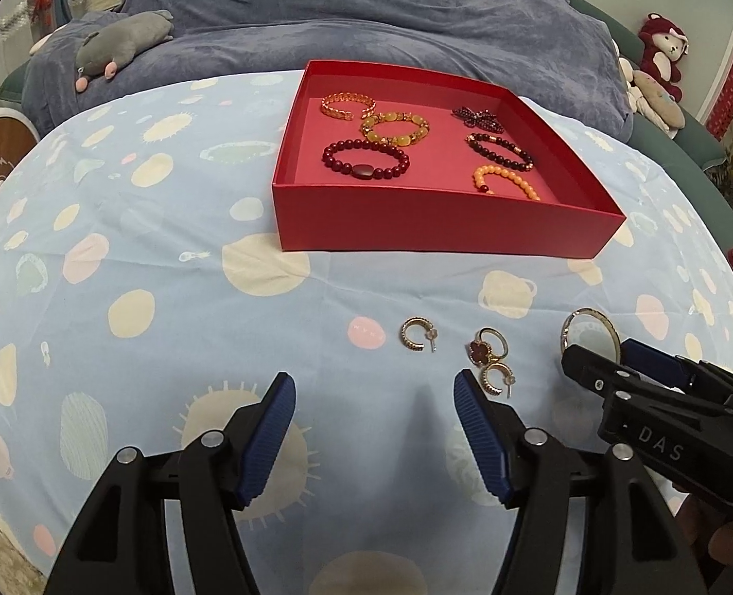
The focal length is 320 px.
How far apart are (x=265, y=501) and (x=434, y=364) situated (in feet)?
0.34

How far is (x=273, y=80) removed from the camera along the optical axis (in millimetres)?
342

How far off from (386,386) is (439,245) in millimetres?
92

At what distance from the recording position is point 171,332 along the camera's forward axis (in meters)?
0.15

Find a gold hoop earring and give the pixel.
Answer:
(416,333)

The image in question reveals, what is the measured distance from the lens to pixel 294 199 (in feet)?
0.49

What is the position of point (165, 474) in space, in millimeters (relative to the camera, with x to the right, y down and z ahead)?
(-54, 48, 62)

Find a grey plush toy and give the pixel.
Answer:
(119, 41)

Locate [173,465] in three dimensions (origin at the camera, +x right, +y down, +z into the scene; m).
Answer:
(-0.054, 0.047, 0.067)

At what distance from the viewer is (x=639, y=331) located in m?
0.18

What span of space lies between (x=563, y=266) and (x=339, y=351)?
0.17m

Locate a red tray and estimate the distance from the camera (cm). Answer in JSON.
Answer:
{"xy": [438, 229], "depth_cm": 17.5}

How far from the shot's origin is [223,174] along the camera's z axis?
0.719 feet

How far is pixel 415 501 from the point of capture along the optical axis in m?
0.12

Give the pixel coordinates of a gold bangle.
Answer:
(588, 330)

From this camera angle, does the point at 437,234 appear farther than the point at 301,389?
Yes

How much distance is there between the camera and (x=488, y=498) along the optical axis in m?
0.12

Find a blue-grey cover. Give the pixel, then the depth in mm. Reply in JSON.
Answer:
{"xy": [372, 20], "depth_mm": 817}

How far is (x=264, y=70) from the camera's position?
642 millimetres

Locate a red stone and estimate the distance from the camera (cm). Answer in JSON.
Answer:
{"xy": [483, 348], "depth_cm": 16.0}

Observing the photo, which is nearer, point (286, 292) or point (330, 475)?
point (330, 475)

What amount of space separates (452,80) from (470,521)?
0.40m

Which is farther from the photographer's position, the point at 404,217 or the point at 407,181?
the point at 407,181
